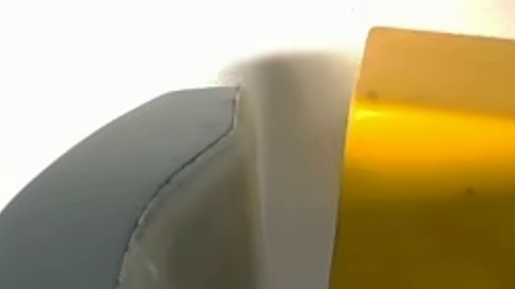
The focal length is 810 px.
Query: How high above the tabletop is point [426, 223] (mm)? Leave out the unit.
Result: 44
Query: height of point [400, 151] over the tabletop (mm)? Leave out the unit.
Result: 43
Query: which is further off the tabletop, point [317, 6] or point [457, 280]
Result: point [457, 280]
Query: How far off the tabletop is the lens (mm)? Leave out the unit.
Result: 148
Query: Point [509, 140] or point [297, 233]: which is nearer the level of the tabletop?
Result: point [297, 233]
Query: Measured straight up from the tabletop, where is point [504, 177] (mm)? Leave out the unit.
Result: 43
